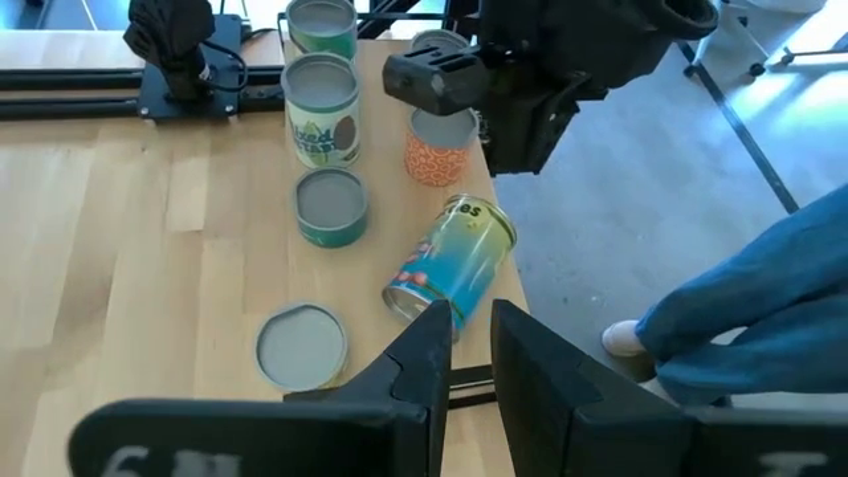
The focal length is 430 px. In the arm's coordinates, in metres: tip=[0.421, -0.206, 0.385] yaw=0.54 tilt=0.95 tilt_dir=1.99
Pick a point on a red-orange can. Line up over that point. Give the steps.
Red-orange can: at (437, 149)
Going straight down, the gripper lands at: (375, 475)
Offset right in the image ≈ 0.026 m
Offset up in the image ≈ 0.235 m
Image right, in the arm's axes = (cos(yaw), sin(yaw)) = (cos(0.54), sin(0.54)) = (0.858, 0.514)
Image up, in the arm's axes = (-sin(yaw), cos(yaw)) = (-0.514, 0.858)
Move = offset right × image right + offset up × image up = 0.026 × (0.858, 0.514) + 0.235 × (-0.514, 0.858) = (-0.098, 0.215) m
New position = tip + move = (0.421, -0.206) + (-0.098, 0.215) = (0.323, 0.009) m
Length of the move = √((-0.098)² + 0.215²) = 0.236 m
Lined up before the move (within 0.02 m)? 0.236 ≥ 0.02, so no
